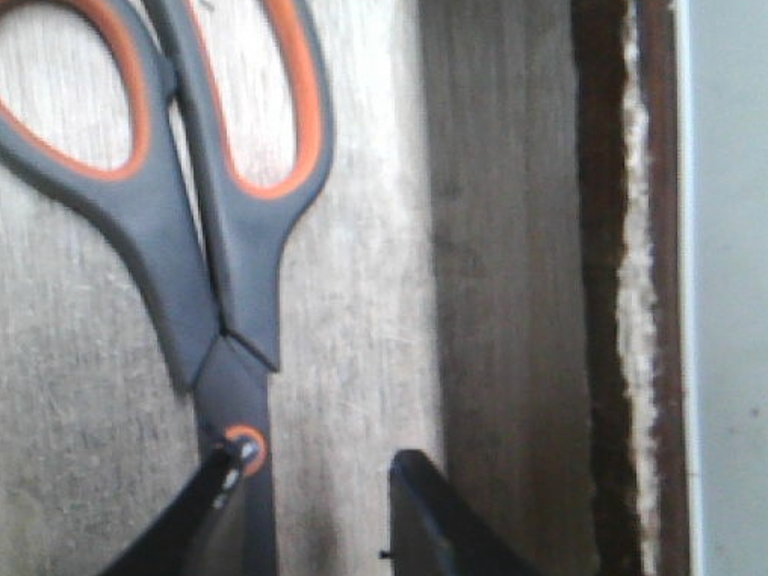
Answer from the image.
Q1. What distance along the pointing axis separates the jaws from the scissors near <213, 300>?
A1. 6.3 cm

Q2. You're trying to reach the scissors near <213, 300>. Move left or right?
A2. Left

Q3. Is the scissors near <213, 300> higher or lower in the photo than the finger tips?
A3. Higher

